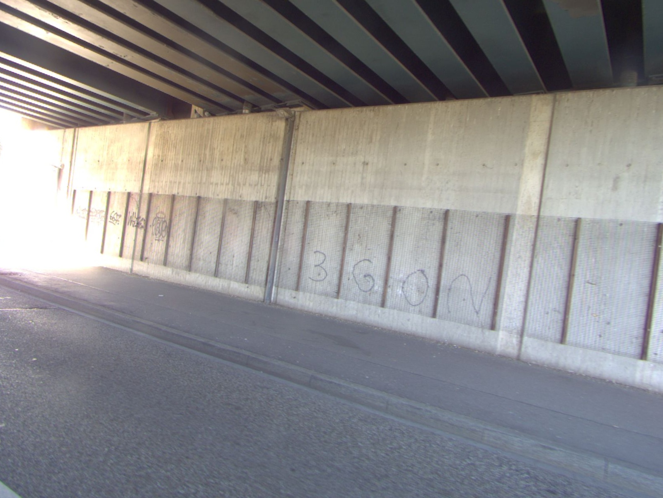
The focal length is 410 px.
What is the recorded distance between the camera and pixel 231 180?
35.1 feet

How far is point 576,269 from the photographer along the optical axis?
267 inches

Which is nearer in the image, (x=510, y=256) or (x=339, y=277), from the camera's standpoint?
(x=510, y=256)

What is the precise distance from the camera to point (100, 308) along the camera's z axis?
7.24m

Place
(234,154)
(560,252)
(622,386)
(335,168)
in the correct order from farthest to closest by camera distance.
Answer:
(234,154) → (335,168) → (560,252) → (622,386)

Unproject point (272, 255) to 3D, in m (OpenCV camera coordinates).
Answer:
(-1.40, 0.15, 9.71)

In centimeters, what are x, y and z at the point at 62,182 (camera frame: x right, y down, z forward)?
(-994, -234, 1486)

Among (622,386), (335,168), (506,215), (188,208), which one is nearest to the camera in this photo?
(622,386)

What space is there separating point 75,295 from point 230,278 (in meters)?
3.50

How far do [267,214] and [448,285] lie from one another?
4.61 meters

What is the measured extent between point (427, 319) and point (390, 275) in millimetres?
1114

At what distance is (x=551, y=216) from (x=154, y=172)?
1058 centimetres

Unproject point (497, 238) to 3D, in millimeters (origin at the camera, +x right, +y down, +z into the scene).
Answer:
(2982, -190, 7445)

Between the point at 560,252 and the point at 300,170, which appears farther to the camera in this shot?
the point at 300,170

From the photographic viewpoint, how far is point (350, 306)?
28.6 feet

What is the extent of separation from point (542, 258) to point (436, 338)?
230 centimetres

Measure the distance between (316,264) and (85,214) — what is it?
9.51 meters

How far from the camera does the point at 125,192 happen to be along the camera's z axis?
42.4ft

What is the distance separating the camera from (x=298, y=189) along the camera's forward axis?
9624 millimetres

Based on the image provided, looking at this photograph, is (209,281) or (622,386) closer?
(622,386)

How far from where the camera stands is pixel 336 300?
8.91m

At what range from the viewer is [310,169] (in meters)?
9.53

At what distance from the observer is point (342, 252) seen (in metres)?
8.93
